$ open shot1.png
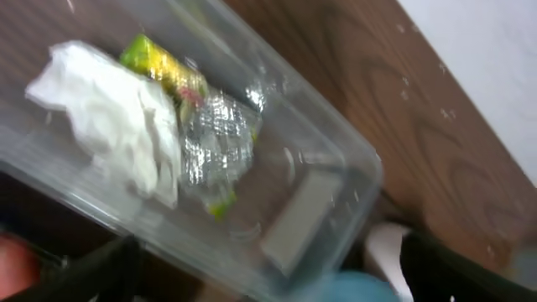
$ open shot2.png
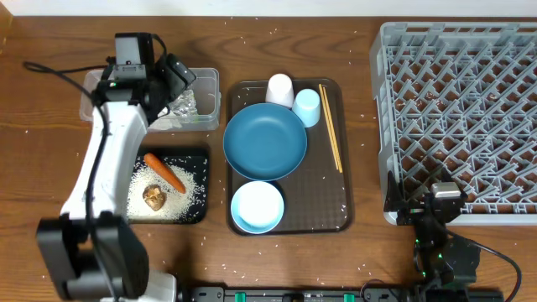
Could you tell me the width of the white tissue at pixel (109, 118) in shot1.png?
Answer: Around 7.8 centimeters.
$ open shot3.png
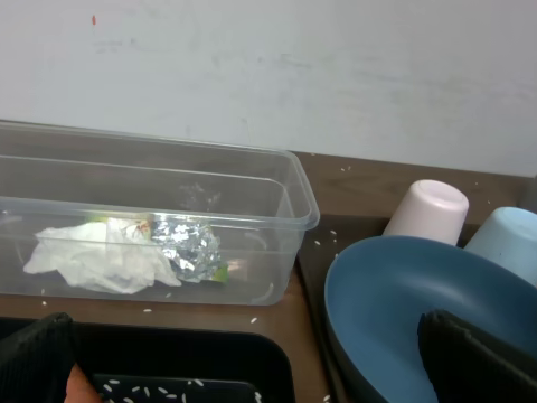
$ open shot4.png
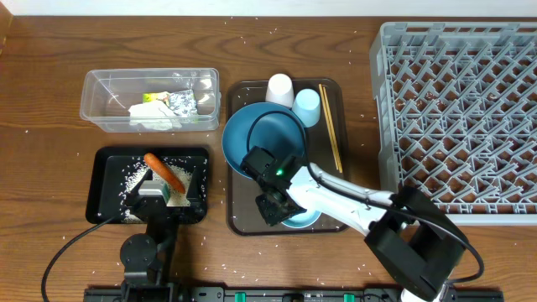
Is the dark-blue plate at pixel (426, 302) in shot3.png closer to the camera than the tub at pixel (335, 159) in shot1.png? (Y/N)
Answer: N.
